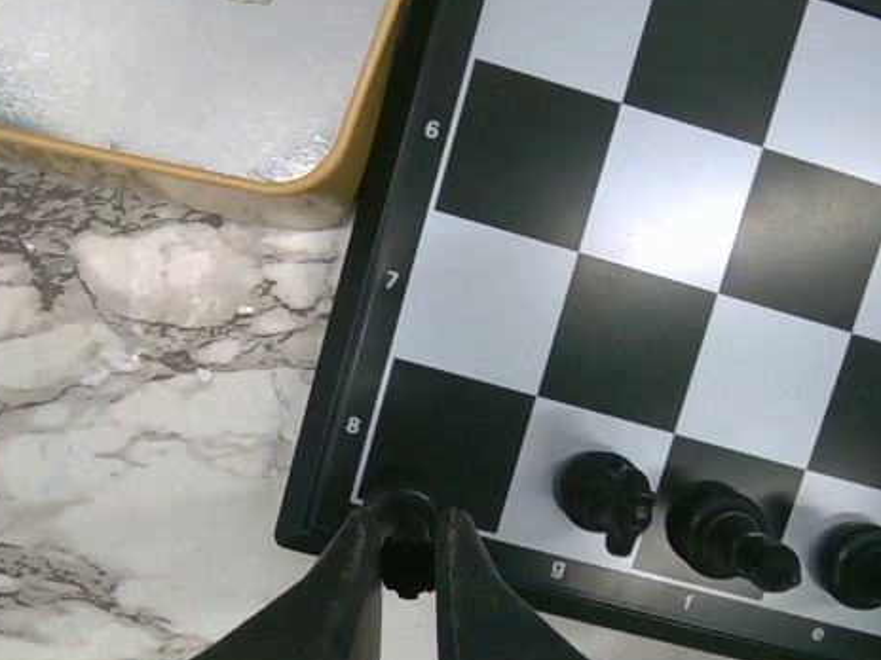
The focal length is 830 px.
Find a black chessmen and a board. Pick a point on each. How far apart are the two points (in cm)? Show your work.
Black chessmen: pixel (720, 539), depth ≈ 17.5 cm
Board: pixel (804, 217), depth ≈ 17.4 cm
Offset in the image plane ≈ 7.1 cm
Depth offset = 17.5 - 17.4 = 0.1 cm
Straight-line distance = sqrt(offset in the image plane^2 + depth offset^2) = sqrt(7.1^2 + 0.1^2) = 7.1 cm
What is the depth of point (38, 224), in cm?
18.2
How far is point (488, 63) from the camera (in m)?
0.167
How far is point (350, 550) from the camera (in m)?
0.120
